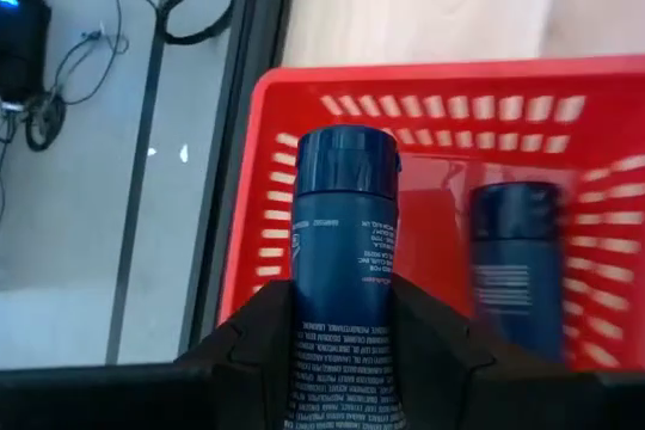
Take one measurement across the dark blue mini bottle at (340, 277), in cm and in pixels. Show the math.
Physical span ≈ 2.3 cm
Opposite edges: (292, 277), (391, 277)
Span in pixels = 391 − 292 = 99 px
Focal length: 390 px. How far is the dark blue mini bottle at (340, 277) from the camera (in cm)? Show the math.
Distance = focal length × physical span ÷ span in pixels = 390 × 2.3 ÷ 99 = 9.1 cm
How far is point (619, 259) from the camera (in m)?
0.098
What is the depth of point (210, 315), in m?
0.182
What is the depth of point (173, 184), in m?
1.240
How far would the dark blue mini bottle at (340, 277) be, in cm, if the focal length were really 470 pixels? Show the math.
Distance = focal length × physical span ÷ span in pixels = 470 × 2.3 ÷ 99 = 10.9 cm
